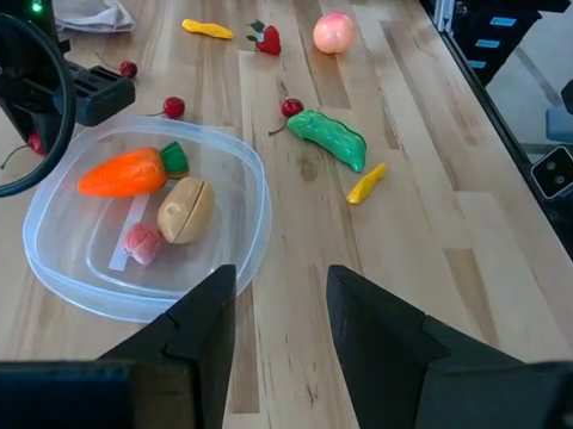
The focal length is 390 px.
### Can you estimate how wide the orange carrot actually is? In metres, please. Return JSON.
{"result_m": 0.04}

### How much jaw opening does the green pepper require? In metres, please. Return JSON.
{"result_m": 0.03}

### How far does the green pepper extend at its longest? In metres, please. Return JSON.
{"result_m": 0.08}

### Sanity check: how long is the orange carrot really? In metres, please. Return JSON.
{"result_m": 0.09}

